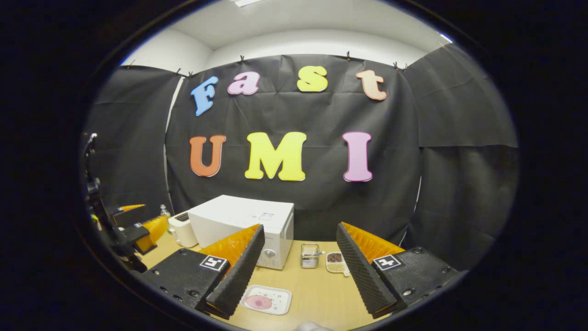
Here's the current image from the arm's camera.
distance from camera to the spot at pixel (314, 196)	81.6 cm
sensor-to-spot at pixel (334, 170) distance	79.4 cm
the spot at pixel (330, 166) camera range	79.7 cm
sensor-to-spot at pixel (417, 145) distance	68.4 cm
lens-to-spot at pixel (260, 152) distance	84.3 cm
the spot at pixel (385, 230) depth from viewpoint	75.6 cm
the spot at pixel (234, 86) camera range	79.1 cm
